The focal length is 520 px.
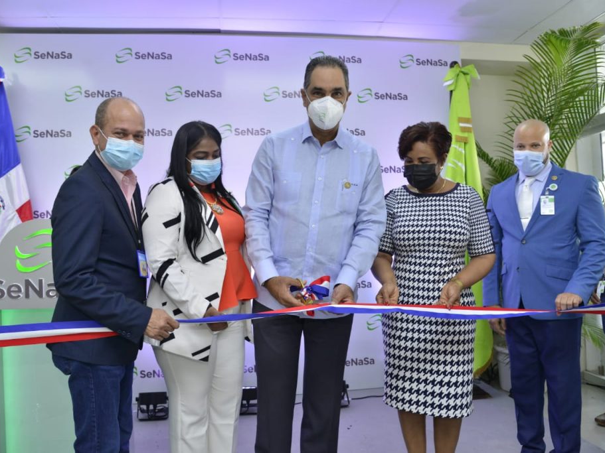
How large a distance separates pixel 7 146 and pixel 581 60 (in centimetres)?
484

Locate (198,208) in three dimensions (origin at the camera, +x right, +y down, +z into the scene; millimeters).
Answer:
(-401, -69, 1990)

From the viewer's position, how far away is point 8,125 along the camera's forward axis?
420 centimetres

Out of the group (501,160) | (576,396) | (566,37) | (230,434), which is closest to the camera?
(230,434)

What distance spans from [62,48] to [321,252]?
11.9 feet

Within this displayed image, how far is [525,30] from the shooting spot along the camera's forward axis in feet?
16.1

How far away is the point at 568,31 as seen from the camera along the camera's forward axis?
4.40 m

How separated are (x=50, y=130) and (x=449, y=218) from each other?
360 centimetres

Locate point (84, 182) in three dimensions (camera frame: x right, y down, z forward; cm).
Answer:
(-74, -15, 175)

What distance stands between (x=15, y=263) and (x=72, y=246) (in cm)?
106

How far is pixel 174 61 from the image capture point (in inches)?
179

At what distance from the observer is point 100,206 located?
5.68 feet

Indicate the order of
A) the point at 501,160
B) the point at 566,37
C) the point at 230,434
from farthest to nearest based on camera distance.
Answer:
the point at 501,160, the point at 566,37, the point at 230,434

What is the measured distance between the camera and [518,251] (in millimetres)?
2696

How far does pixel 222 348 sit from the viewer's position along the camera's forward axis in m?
2.06

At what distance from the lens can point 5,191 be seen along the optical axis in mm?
4134

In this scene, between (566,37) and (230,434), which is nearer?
(230,434)

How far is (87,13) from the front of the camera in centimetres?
431

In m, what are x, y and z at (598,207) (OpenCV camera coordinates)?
(1.47, -0.10, 2.62)

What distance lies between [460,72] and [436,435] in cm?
349

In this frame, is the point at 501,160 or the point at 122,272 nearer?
the point at 122,272

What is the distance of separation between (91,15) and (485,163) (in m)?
3.90

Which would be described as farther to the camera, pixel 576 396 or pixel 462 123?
pixel 462 123
